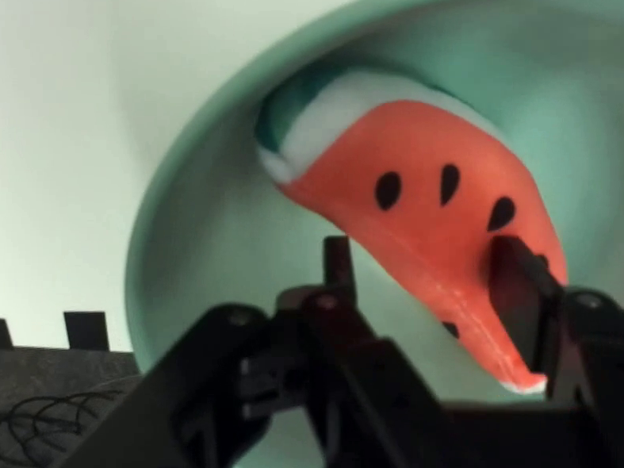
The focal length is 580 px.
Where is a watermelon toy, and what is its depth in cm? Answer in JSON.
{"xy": [384, 155], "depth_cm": 14.6}
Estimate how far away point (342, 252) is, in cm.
15.3
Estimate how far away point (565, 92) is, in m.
0.17
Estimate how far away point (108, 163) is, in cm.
21.1
